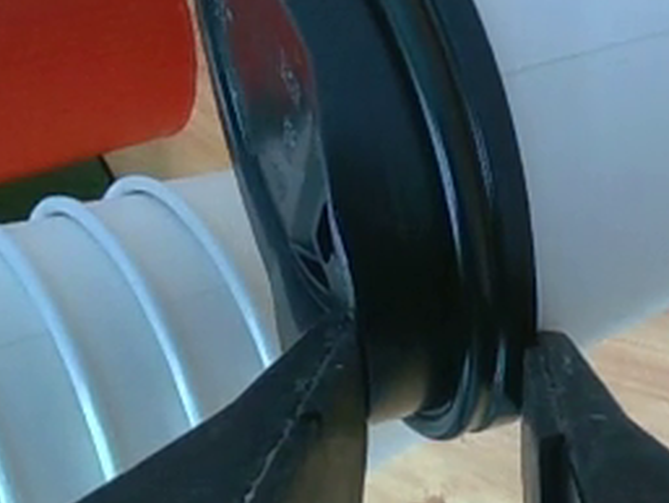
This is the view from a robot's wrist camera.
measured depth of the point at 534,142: 13.2 cm.
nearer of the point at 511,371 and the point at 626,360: The point at 511,371.
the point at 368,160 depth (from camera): 13.3 cm.
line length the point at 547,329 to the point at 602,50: 3.6 cm.
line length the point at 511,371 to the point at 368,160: 3.2 cm.
